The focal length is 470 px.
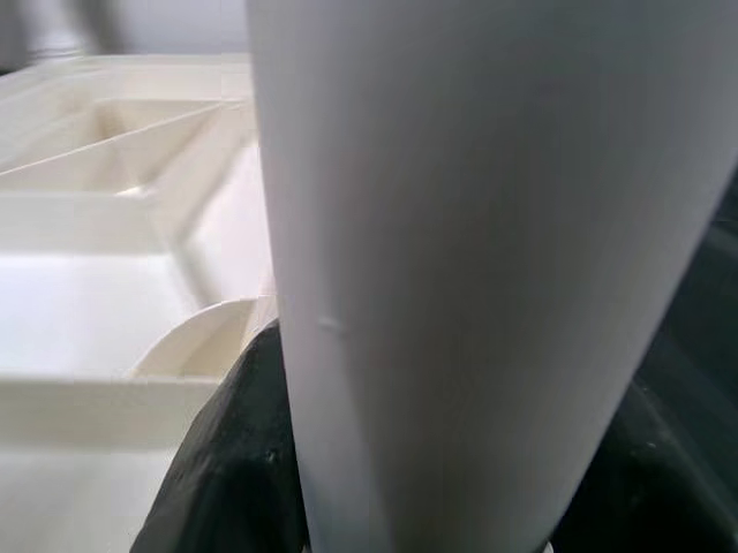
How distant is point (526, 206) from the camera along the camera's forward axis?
47 millimetres

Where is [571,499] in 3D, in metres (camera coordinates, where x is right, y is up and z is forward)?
(0.026, -0.029, 0.059)

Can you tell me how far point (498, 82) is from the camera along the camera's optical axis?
0.137 feet

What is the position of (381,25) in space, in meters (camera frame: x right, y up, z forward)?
(0.001, 0.022, 0.042)

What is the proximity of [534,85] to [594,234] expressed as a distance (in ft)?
0.055

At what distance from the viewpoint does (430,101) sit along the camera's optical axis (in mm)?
43

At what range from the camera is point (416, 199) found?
0.047 metres

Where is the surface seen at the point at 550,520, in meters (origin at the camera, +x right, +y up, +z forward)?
(0.023, -0.031, 0.058)

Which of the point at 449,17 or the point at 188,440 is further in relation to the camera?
the point at 188,440

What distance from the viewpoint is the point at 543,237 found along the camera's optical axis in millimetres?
48

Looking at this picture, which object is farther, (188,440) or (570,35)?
(188,440)

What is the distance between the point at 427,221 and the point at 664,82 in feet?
0.081

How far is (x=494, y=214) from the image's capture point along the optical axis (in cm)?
4.7

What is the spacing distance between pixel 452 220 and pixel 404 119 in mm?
11

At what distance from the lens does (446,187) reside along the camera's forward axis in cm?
4.6

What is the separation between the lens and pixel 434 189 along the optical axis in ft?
0.153

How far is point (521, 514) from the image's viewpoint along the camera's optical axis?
0.184 feet
